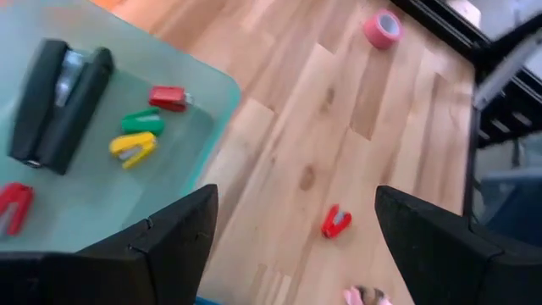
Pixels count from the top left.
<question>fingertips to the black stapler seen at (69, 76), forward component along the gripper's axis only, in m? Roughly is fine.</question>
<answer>Roughly 0.16 m.</answer>
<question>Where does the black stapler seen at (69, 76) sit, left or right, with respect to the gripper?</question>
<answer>That's left.</answer>
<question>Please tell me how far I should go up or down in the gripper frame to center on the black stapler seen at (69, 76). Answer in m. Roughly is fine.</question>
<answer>Shift 0.04 m up.</answer>
